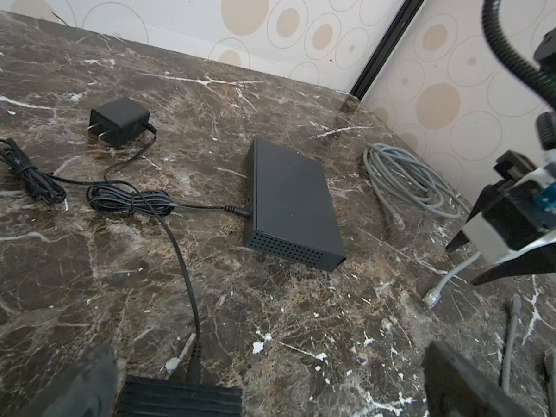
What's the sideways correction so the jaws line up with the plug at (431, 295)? About 189 mm right, I think.
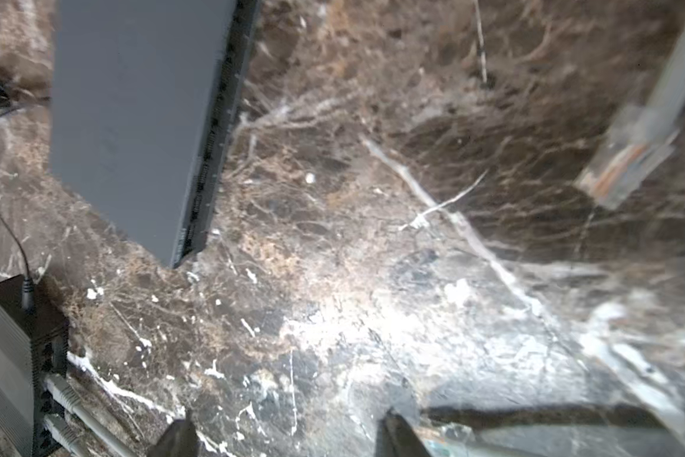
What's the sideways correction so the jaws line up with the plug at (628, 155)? About 83 mm right, I think.
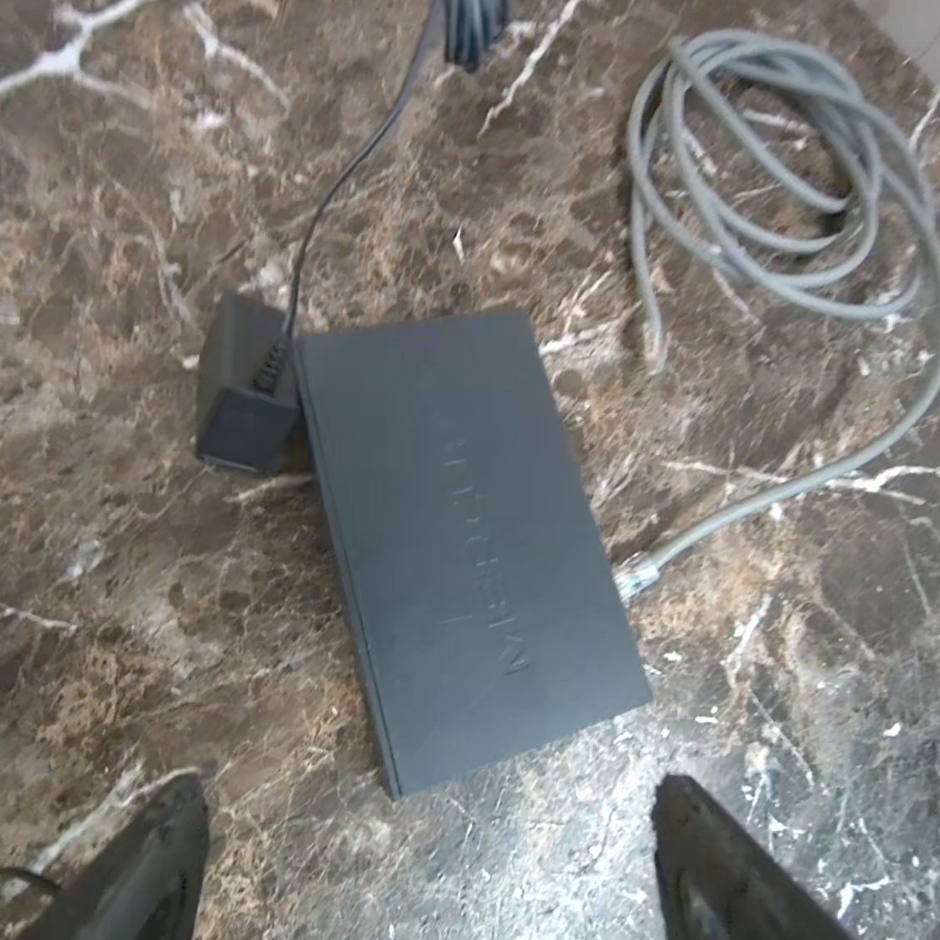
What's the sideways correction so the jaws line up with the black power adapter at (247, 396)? About 61 mm left, I think.
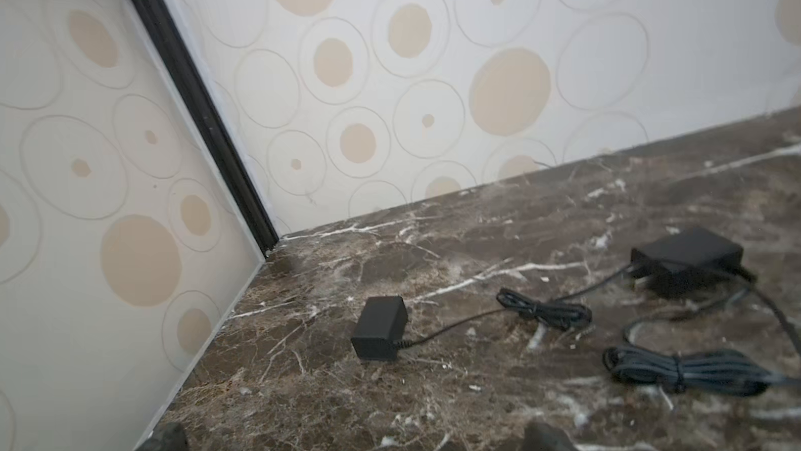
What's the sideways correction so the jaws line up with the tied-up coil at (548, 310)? About 144 mm right, I think.
